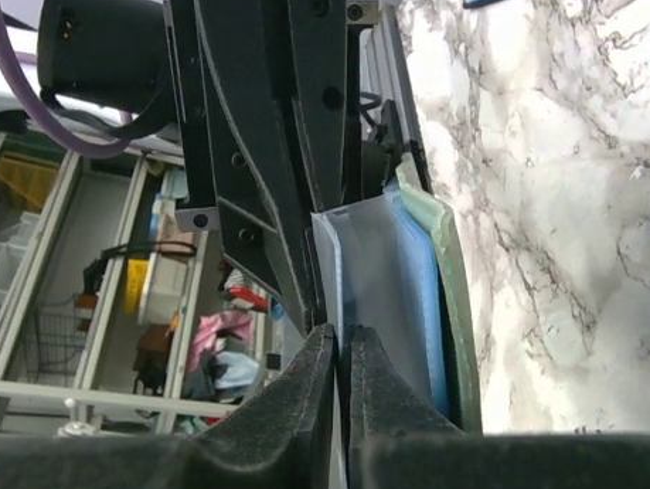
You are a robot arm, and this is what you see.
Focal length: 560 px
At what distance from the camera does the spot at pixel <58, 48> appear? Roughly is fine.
Estimated at 259mm.

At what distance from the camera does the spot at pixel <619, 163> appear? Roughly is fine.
Estimated at 274mm.

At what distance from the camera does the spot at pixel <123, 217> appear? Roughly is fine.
Estimated at 2601mm.

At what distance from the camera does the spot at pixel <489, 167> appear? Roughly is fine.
Estimated at 403mm.

